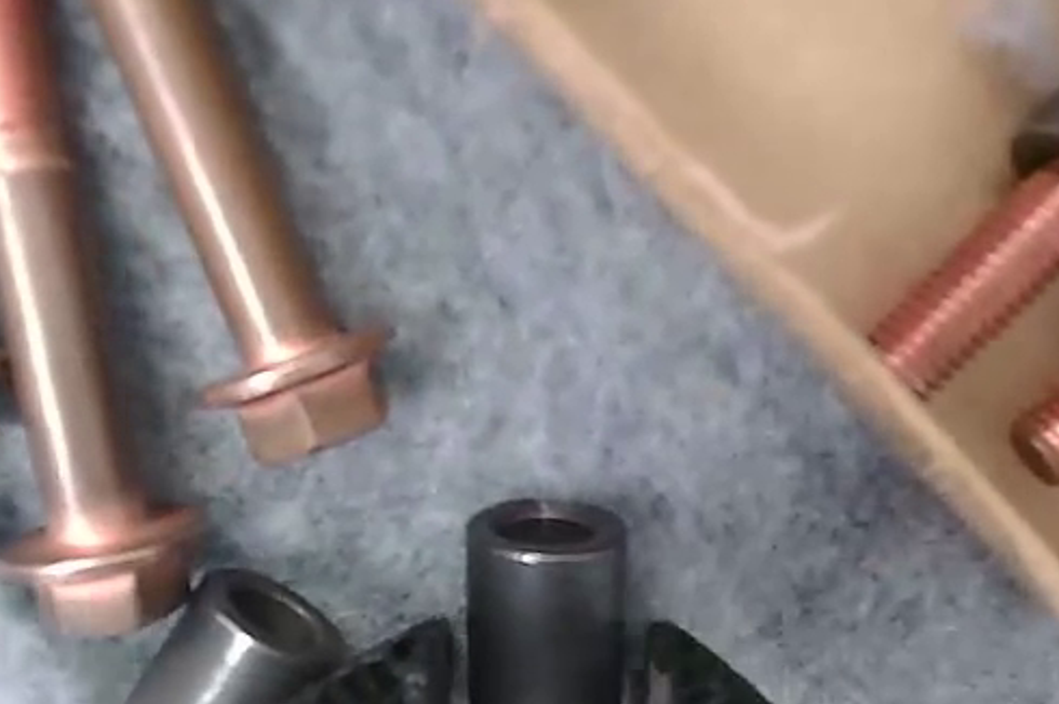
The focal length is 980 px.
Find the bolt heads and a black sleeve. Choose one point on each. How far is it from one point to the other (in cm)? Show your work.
Bolt heads: pixel (96, 573), depth ≈ 10.4 cm
Black sleeve: pixel (545, 659), depth ≈ 10.9 cm
Gap in the image plane ≈ 4.9 cm
Depth gap = 10.9 - 10.4 = 0.5 cm
Straight-line distance = √(gap in the image plane² + depth gap²) = √(4.9² + 0.5²) = 4.9 cm
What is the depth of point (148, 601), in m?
0.108
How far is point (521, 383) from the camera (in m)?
0.116
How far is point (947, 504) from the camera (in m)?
0.125
